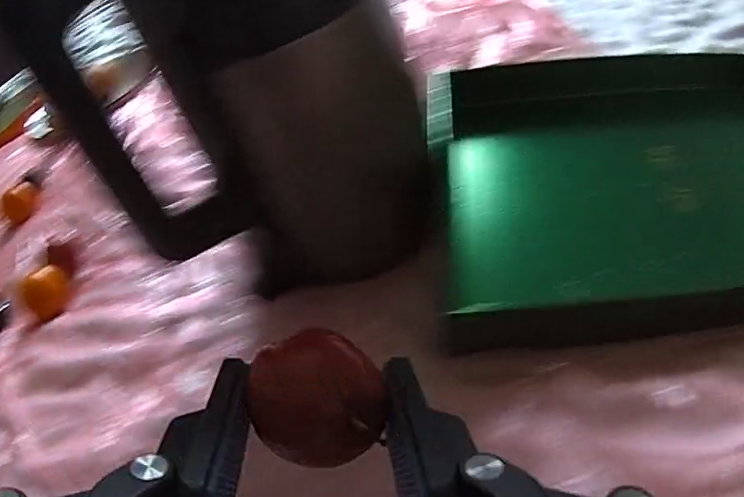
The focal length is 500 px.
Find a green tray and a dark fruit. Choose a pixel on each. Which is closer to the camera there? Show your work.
Green tray: pixel (630, 196), depth ~ 25.6 cm
Dark fruit: pixel (317, 399), depth ~ 9.9 cm
Comparison: 9.9 < 25.6
Answer: dark fruit
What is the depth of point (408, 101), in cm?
25.1
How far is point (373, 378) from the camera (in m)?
0.11
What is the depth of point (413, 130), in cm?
26.2
